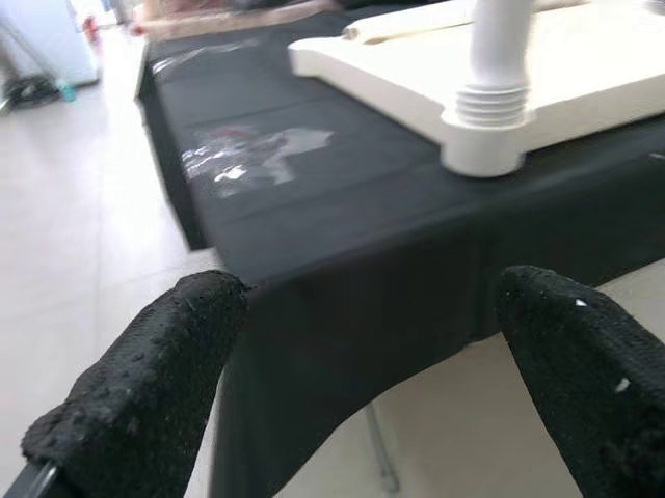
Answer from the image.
Euclidean the spot at (327, 424)–the threaded collar near (489, 104): 230 millimeters
Euclidean the spot at (579, 337)–the spot at (514, 222): 221 millimeters
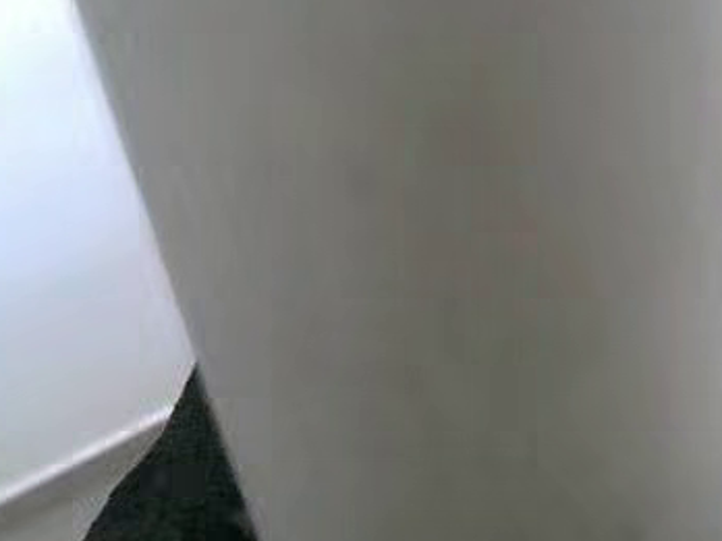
Euclidean the leg near (426, 243)–the spot at (474, 154): 6 millimeters
Euclidean the spot at (642, 197)–the spot at (169, 21): 32 millimeters
